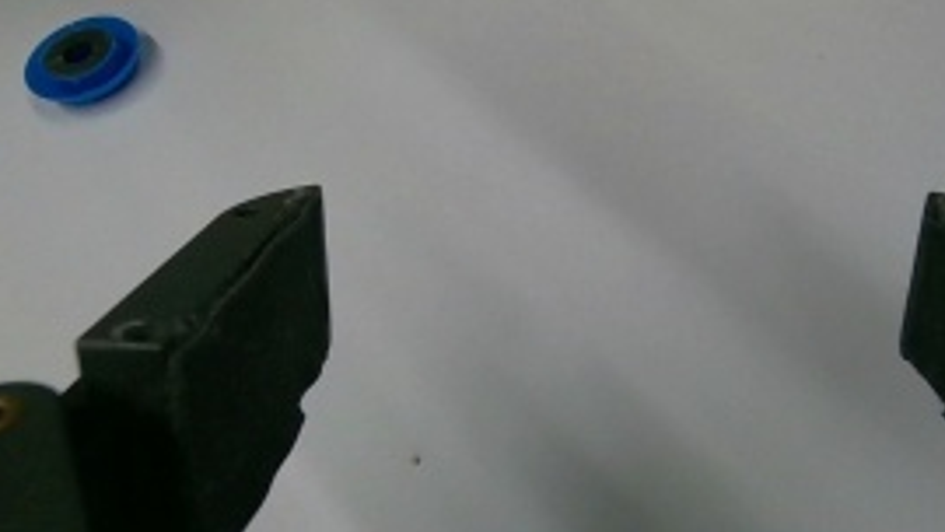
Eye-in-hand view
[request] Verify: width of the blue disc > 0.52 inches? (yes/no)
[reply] yes
